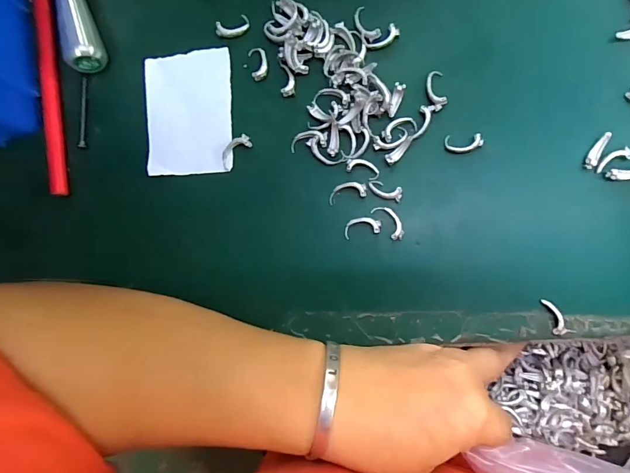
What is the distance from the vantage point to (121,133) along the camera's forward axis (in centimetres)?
26.1

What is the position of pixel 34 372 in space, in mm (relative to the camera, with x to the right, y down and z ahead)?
(-115, 56, 175)

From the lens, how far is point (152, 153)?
255 millimetres

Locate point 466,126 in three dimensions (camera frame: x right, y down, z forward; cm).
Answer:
(8.9, -6.4, 22.4)

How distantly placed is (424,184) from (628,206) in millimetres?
115

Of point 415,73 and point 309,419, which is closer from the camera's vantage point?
point 309,419

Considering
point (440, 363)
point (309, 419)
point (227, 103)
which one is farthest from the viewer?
point (227, 103)

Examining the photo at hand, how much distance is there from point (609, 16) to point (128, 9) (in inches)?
11.54

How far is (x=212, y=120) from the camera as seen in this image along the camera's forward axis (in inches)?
9.76

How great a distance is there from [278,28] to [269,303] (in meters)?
0.166

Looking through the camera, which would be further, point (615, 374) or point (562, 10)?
point (615, 374)

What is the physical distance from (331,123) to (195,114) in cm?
8.4

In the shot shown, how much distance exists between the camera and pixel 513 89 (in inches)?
8.62

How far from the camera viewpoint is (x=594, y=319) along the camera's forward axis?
209 millimetres

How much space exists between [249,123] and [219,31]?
5.8 centimetres

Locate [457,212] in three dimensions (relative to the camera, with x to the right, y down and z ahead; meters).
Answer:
(0.084, -0.014, 0.227)

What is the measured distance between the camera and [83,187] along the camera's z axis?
264 millimetres

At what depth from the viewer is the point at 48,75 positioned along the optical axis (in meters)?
0.264

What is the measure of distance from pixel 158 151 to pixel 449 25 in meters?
0.192

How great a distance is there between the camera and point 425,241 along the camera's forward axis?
0.230 m

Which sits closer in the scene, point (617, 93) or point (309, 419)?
point (309, 419)

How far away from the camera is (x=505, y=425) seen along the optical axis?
20.6 cm

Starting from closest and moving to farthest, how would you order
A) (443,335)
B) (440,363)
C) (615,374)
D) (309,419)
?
(309,419), (440,363), (443,335), (615,374)
